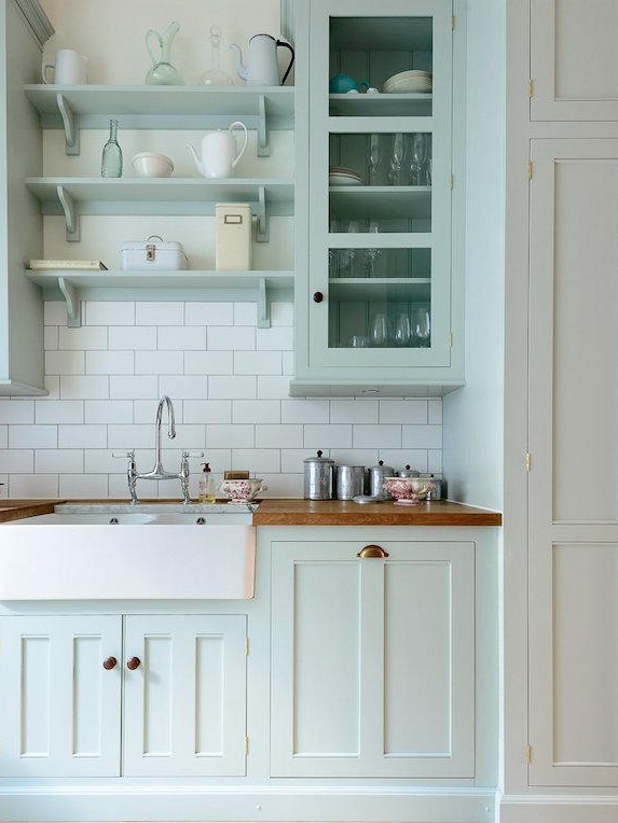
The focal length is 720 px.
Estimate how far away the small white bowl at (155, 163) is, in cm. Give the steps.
Edge pixels: (132, 165), (173, 165)
Real span ≈ 15.0 cm
Span in pixels = 173 − 132 = 41 px
Depth = focal length × real span / span in pixels = 720 × 15.0 / 41 = 263.4 cm
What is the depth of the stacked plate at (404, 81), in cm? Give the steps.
Edge pixels: (384, 82), (432, 82)
Real span ≈ 16.6 cm
Span in pixels = 432 − 384 = 48 px
Depth = focal length × real span / span in pixels = 720 × 16.6 / 48 = 249.0 cm
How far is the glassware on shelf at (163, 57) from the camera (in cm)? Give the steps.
Edge pixels: (173, 21), (174, 85)
Real span ≈ 23.6 cm
Span in pixels = √((174 − 173)² + (85 − 21)²) = 64 px
Depth = focal length × real span / span in pixels = 720 × 23.6 / 64 = 265.5 cm
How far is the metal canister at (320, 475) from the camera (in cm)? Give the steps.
Edge pixels: (318, 450), (318, 500)
Real span ≈ 18.7 cm
Span in pixels = 500 − 450 = 50 px
Depth = focal length × real span / span in pixels = 720 × 18.7 / 50 = 269.3 cm
